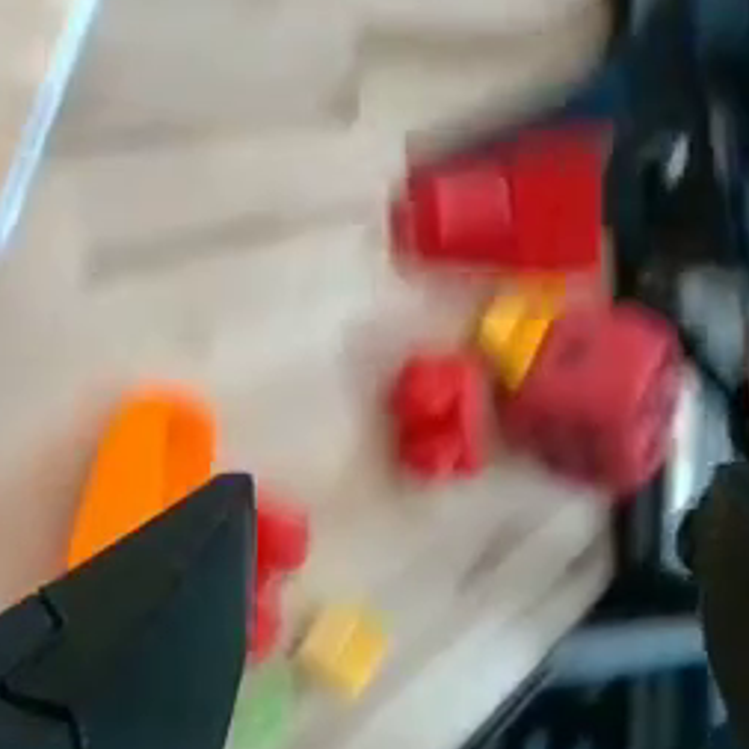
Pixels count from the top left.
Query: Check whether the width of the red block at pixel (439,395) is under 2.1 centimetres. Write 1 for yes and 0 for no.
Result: 0
